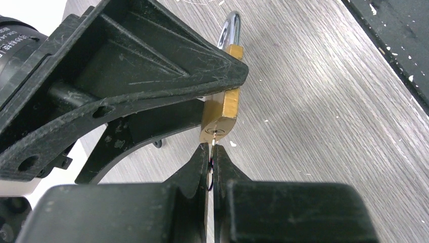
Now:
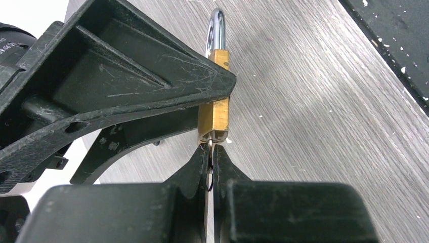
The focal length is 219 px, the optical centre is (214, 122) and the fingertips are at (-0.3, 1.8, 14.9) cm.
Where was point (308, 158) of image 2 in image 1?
[314, 163]
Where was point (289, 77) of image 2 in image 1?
[295, 83]
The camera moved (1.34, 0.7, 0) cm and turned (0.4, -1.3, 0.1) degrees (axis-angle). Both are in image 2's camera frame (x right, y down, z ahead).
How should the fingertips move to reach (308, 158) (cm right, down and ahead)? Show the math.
Same point in image 1: (314, 163)
Lens distortion: small
With the camera's turn undone = (314, 163) rotated by (-0.4, 1.3, -0.1) degrees = (320, 165)
Shift in x = 320 - 308 = 12 px
Pixels from centre = 320 - 214 = 106 px
Depth = (focal length * move right - pixels from centre * move ahead) / shift = (219 * 1.34 - 106 * 0) / 12 = (293.46 - 0) / 12 = 293.46 / 12 = 24.5 cm
Right of the camera = (x - centre x) * depth / focal length = (308 - 214) * 24.5 / 219 = 10.5 cm
Down from the camera = (y - centre y) * depth / focal length = (158 - 122) * 24.5 / 219 = 4.0 cm
From the fingertips = (right, down, depth) - fingertips = (10.5, 4.0, 24.5) - (-0.3, 1.8, 14.9) = (10.8, 2.2, 9.6) cm
If I closed now, would that point be between the fingertips? no
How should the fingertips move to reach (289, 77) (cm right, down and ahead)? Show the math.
Same point in image 1: (295, 83)
Lens distortion: small
With the camera's turn undone = (295, 83) rotated by (-0.4, 1.3, -0.1) degrees = (301, 84)
Shift in x = 301 - 289 = 12 px
Pixels from centre = 301 - 214 = 87 px
Depth = (focal length * move right - pixels from centre * move ahead) / shift = (219 * 1.34 - 87 * 0) / 12 = (293.46 - 0) / 12 = 293.46 / 12 = 24.5 cm
Right of the camera = (x - centre x) * depth / focal length = (289 - 214) * 24.5 / 219 = 8.4 cm
Down from the camera = (y - centre y) * depth / focal length = (77 - 122) * 24.5 / 219 = -5.0 cm
From the fingertips = (right, down, depth) - fingertips = (8.4, -5.0, 24.5) - (-0.3, 1.8, 14.9) = (8.7, -6.8, 9.6) cm
If I closed now, would that point be between the fingertips? no
